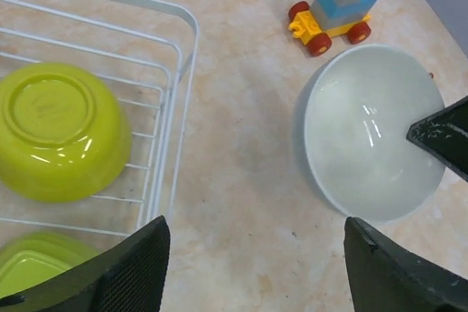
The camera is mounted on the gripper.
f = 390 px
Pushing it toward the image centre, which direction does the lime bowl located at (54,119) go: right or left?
right
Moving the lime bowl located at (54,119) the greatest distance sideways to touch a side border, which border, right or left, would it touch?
right
